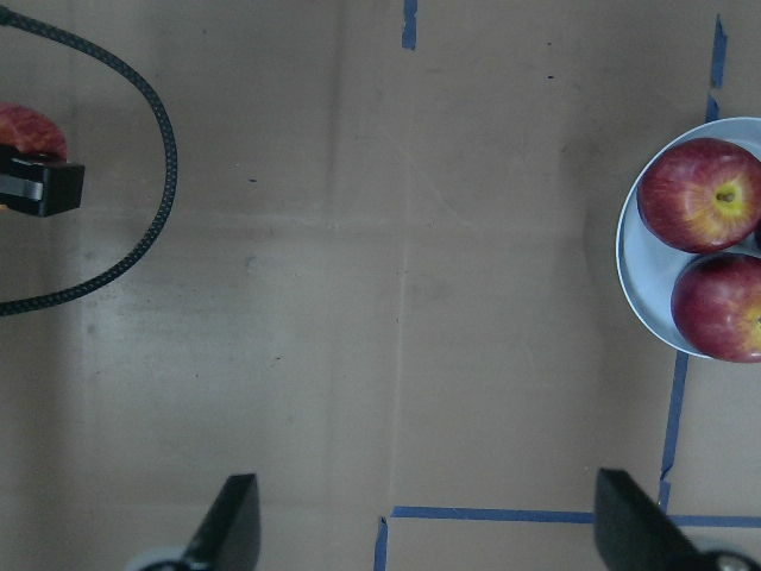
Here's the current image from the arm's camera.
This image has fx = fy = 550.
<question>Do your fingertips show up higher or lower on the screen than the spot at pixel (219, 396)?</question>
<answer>In the photo, the fingertips appear lower than the spot at pixel (219, 396).</answer>
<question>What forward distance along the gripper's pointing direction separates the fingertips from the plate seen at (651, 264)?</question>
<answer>Something like 27.8 cm.</answer>
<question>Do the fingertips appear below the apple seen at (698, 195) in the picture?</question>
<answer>Yes.</answer>
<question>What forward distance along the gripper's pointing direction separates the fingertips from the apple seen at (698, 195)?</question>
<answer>Something like 21.3 cm.</answer>
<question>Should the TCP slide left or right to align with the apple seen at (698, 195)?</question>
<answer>Right, judging by the image.</answer>
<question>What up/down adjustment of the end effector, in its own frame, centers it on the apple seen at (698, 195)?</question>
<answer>In the gripper's own frame, the vertical correction needed to align with the apple seen at (698, 195) is 9.6 cm up.</answer>
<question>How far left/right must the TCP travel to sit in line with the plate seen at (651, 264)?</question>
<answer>Roughly 19.4 cm to the right for the plate seen at (651, 264).</answer>
